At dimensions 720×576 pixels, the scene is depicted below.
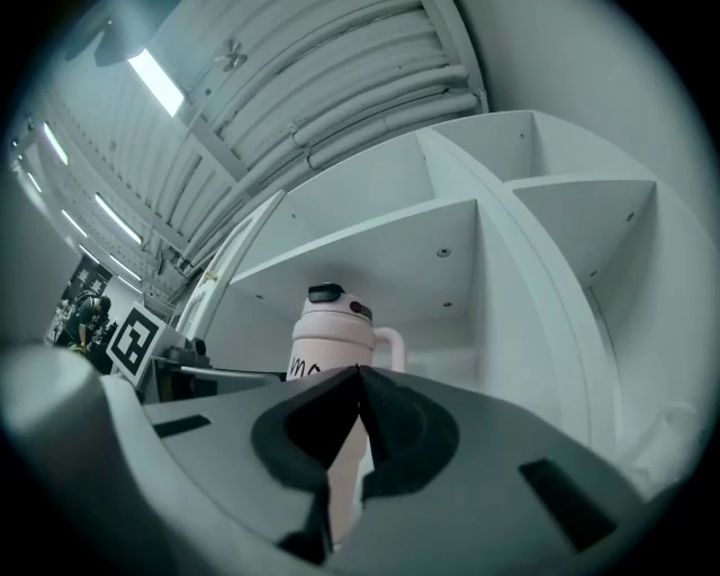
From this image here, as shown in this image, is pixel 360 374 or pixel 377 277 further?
pixel 377 277

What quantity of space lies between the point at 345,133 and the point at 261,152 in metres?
0.891

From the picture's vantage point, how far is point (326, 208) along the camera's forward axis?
0.466 m

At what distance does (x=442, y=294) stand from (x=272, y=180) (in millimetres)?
1245

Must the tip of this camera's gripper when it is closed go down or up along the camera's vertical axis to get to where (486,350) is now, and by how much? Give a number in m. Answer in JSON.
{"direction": "down", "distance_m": 0.027}

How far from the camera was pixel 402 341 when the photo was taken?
164mm

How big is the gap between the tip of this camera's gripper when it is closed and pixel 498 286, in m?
0.133

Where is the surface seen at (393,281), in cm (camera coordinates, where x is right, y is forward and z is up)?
(4.4, 22.6, 0.5)

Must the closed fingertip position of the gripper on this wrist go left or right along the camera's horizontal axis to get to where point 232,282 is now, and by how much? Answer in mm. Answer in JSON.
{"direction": "left", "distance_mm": 227}

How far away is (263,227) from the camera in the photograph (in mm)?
361

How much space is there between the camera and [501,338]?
0.124 m

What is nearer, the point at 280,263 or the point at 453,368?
the point at 280,263

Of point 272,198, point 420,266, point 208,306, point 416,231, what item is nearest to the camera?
point 416,231

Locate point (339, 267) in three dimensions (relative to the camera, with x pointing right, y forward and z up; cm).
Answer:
(-2.7, 21.1, 2.3)

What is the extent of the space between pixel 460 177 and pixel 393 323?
0.946 ft

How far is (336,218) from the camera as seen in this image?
494 mm

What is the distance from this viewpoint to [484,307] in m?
0.167

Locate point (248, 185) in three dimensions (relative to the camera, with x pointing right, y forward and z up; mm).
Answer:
(-772, 939, 691)

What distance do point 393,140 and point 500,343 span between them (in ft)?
1.359

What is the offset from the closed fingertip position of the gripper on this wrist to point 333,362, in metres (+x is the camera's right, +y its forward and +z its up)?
(-0.017, 0.034, -0.015)

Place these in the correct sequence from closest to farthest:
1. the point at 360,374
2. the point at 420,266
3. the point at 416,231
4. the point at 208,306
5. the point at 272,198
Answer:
the point at 360,374
the point at 416,231
the point at 420,266
the point at 208,306
the point at 272,198

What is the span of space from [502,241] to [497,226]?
0.040 feet

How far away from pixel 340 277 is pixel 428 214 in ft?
0.443

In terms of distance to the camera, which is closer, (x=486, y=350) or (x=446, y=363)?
(x=486, y=350)

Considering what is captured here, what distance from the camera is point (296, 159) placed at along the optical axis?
82.1 centimetres

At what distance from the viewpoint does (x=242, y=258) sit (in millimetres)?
303

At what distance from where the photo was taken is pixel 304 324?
0.527 ft
